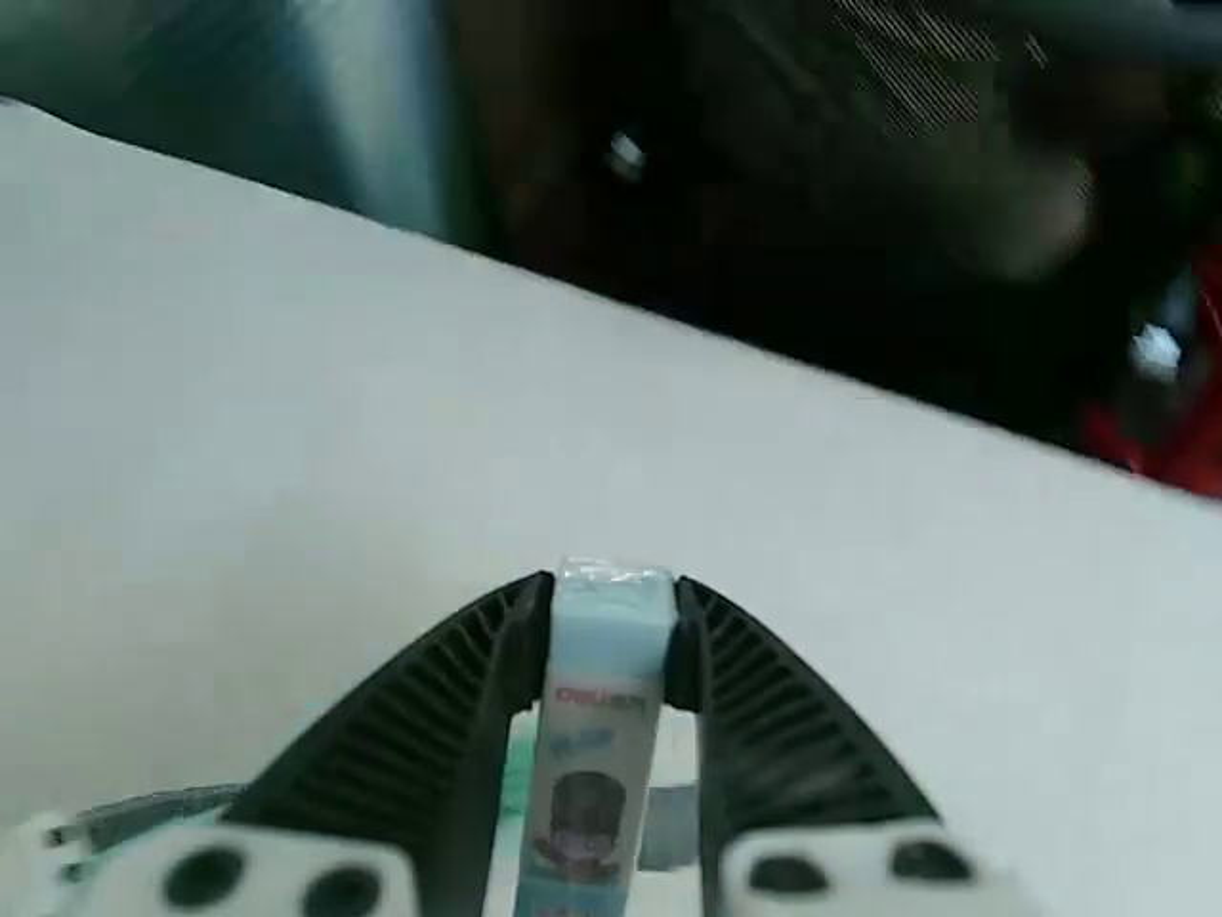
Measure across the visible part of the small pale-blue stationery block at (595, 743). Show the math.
Actual size ≈ 1.8 cm
Endpoints: (536, 736), (654, 751)
Apparent size = √((654 - 536)² + (751 - 736)²) = 119 px
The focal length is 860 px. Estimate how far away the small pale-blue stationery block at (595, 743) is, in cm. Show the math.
Depth = focal length × actual size / apparent size = 860 × 1.8 / 119 = 13.0 cm
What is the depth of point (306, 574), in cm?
40.6
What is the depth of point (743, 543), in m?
0.422
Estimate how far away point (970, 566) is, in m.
0.420
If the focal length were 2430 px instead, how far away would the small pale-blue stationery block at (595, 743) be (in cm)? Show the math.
Depth = focal length × actual size / apparent size = 2430 × 1.8 / 119 = 36.8 cm
